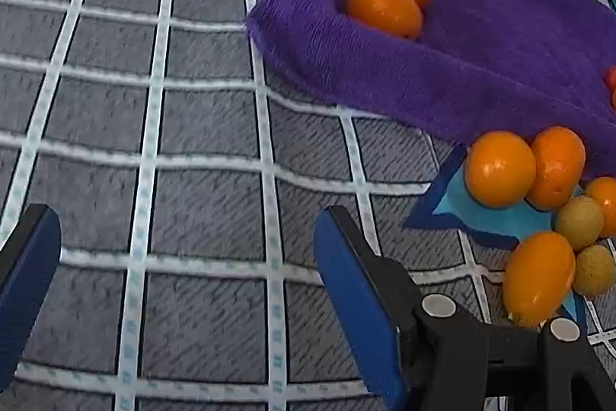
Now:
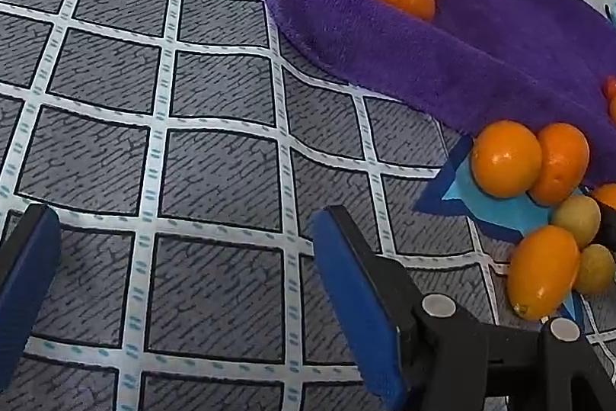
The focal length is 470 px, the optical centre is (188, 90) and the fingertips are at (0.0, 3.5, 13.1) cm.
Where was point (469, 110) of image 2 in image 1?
[460, 120]
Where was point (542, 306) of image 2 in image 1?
[538, 312]
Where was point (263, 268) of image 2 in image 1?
[246, 297]
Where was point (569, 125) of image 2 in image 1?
[563, 128]
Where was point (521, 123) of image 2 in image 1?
[512, 133]
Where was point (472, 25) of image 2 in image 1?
[464, 30]
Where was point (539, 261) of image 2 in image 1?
[534, 267]
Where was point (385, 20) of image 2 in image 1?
[366, 42]
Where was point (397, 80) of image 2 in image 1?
[382, 99]
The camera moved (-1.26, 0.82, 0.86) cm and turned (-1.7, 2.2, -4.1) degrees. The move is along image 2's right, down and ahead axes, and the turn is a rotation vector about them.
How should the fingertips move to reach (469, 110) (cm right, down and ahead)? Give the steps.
Match in image 1: (460, 120)
Lens distortion: too large to triangulate
Depth by eye ≈ 18.5 cm
Right of the camera ≈ 12.7 cm
Down from the camera ≈ 0.9 cm
From the fingertips = (right, down, depth) − fingertips = (12.7, 0.9, 18.5) − (0.0, 3.5, 13.1) = (12.7, -2.6, 5.4) cm
Between the fingers? no
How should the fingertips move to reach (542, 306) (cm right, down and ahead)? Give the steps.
Match in image 1: (538, 312)
Lens distortion: too large to triangulate
Depth by eye ≈ 11.9 cm
Right of the camera ≈ 12.7 cm
Down from the camera ≈ 7.7 cm
From the fingertips = (right, down, depth) − fingertips = (12.7, 7.7, 11.9) − (0.0, 3.5, 13.1) = (12.7, 4.2, -1.2) cm
Between the fingers? no
